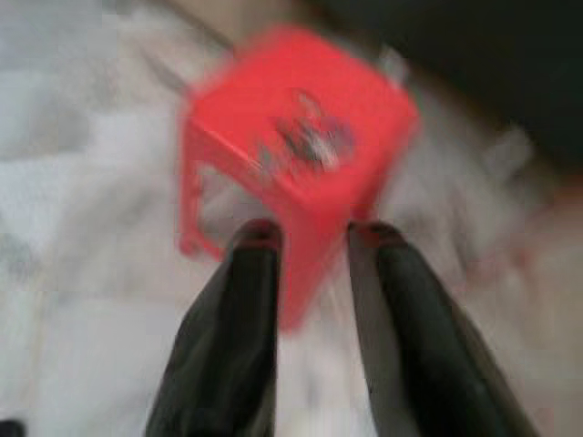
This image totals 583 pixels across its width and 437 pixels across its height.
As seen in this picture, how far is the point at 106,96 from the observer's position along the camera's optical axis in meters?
1.003

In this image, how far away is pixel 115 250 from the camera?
2.692 feet

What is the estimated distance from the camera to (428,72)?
891 millimetres

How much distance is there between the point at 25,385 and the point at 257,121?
25.81 inches

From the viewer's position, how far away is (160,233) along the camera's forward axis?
2.789 feet

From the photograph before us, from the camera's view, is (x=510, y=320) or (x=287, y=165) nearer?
(x=510, y=320)

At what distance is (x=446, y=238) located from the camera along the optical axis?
94.0 cm

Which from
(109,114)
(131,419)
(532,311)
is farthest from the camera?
(109,114)

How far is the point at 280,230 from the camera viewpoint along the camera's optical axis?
3.56 inches

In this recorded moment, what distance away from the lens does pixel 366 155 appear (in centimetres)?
48.7

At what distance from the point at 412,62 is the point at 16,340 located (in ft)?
3.461

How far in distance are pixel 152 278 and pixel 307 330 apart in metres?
0.360

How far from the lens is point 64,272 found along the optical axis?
784 mm

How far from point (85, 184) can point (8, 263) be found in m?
0.229

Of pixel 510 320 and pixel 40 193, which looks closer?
pixel 510 320

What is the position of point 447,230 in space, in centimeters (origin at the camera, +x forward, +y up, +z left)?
(95.2, -4.4, -40.9)

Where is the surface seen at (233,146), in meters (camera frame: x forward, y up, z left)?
(0.462, 0.085, 0.072)

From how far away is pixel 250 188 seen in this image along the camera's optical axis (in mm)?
471

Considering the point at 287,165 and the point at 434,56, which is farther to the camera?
the point at 434,56

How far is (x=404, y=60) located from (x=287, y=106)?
0.547m

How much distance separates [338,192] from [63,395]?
0.645 metres

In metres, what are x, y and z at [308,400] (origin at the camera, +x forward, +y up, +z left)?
(0.742, -0.378, -0.036)

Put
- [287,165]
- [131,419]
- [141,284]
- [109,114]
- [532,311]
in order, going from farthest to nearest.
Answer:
[109,114]
[141,284]
[131,419]
[287,165]
[532,311]
